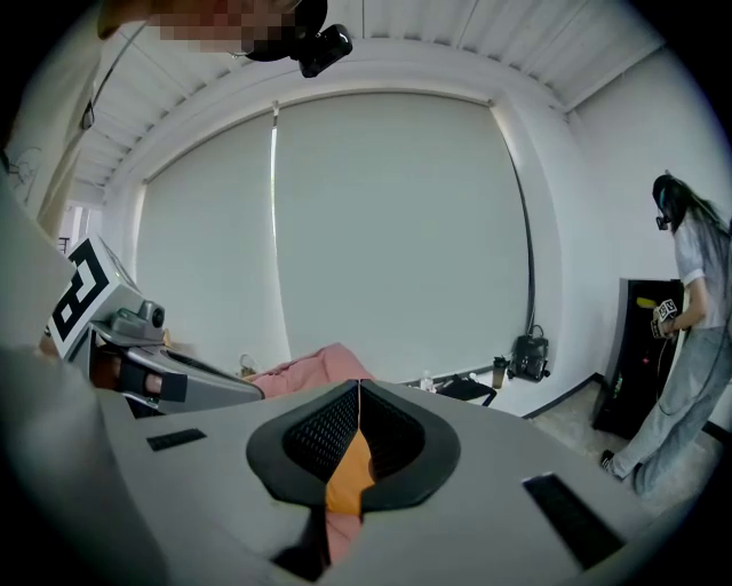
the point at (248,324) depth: 93.9 centimetres
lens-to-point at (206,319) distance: 93.1 centimetres
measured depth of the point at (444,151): 83.3 centimetres
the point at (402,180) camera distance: 85.5 centimetres
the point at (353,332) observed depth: 94.4 centimetres
